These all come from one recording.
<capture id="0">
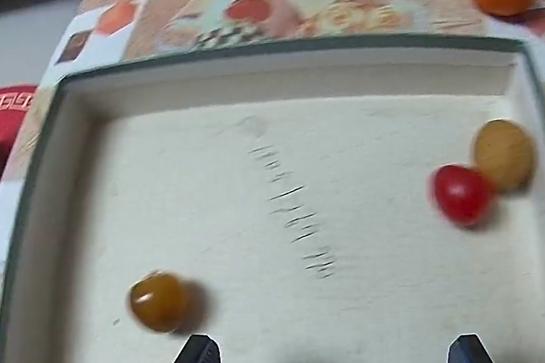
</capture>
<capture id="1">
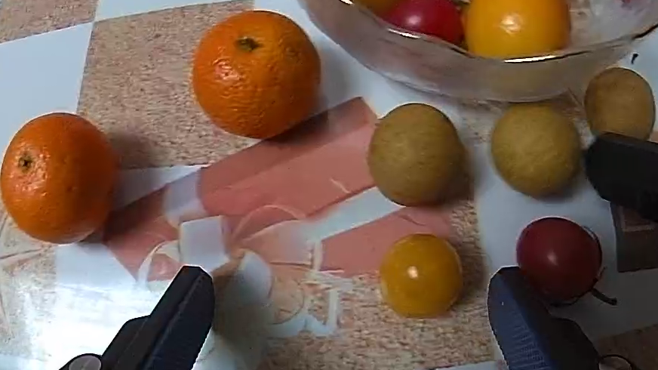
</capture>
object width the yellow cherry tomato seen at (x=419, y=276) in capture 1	2.0 centimeters
